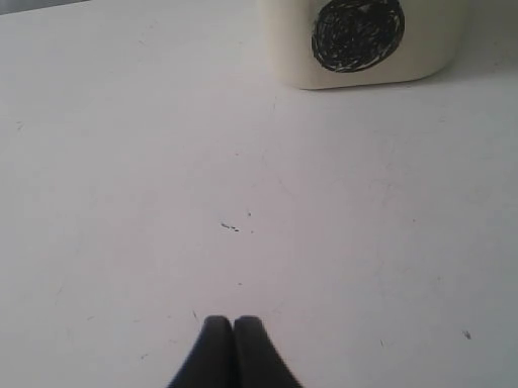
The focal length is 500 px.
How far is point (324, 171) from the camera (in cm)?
34.2
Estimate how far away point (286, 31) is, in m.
0.369
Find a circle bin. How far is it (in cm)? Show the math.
Position in the image: (358, 40)
Edges: (268, 44), (457, 44)
Span in the image = 457 - 268 = 189 px
Actual span ~ 14.0 cm
Depth = focal length * actual span / span in the image = 500 * 14.0 / 189 = 37.0 cm
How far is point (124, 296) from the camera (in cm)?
29.1
